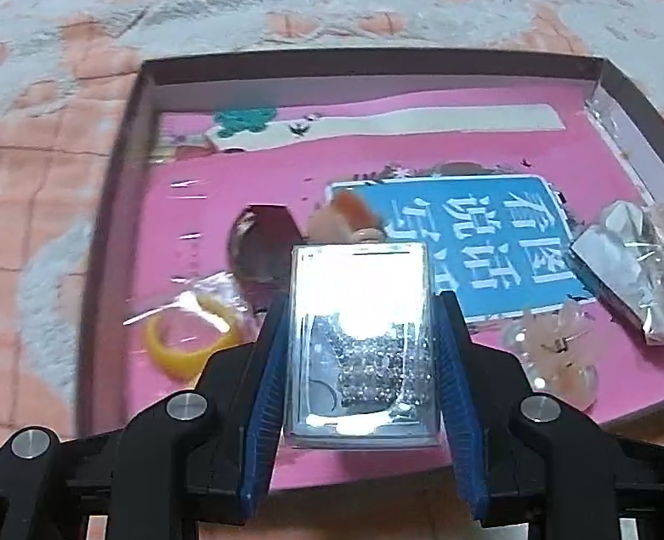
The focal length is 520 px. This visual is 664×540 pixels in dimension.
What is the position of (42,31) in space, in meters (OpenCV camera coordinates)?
(-0.235, -0.178, 0.339)

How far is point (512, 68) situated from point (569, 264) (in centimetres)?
14.0

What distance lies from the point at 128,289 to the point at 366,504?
0.429ft

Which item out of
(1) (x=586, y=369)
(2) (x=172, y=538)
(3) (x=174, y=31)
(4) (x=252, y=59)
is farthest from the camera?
(3) (x=174, y=31)

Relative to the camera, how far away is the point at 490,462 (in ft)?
0.23

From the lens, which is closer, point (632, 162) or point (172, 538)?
point (172, 538)

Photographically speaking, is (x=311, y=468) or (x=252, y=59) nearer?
(x=311, y=468)

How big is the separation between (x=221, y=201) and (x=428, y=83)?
0.486 ft

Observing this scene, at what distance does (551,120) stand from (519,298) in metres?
0.15

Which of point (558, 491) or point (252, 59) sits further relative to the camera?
point (252, 59)

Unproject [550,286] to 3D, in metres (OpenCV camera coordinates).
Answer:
(0.103, 0.010, 0.234)

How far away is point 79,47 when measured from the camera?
32.5cm

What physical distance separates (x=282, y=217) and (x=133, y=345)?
82 millimetres

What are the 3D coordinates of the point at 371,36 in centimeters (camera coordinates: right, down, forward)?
(2.8, -16.8, 35.2)

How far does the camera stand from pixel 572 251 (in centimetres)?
23.6

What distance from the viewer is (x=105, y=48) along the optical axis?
12.82 inches

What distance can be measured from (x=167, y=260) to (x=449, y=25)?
0.949 ft

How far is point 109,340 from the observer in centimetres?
18.9

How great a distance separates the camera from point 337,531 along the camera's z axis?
0.17m

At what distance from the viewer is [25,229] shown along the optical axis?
9.20 inches

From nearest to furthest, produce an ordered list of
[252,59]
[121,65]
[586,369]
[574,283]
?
1. [586,369]
2. [574,283]
3. [252,59]
4. [121,65]

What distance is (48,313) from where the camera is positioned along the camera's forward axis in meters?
0.21

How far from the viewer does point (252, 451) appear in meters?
0.07
